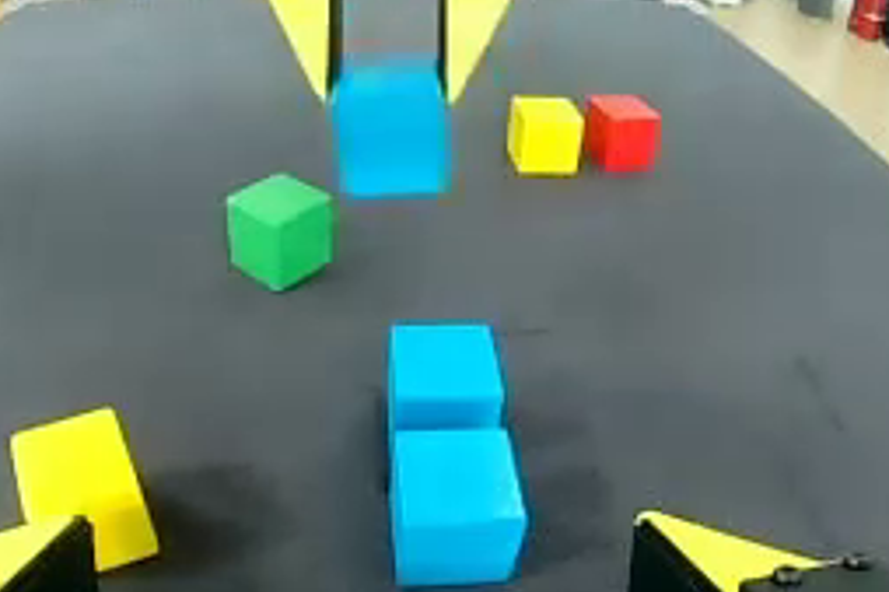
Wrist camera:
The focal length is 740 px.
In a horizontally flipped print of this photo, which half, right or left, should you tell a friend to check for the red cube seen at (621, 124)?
left

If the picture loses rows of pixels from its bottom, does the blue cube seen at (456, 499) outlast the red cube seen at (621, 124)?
no

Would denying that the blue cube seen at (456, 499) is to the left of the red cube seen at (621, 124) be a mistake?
yes

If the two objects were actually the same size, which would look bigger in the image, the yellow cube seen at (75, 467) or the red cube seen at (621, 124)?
the yellow cube

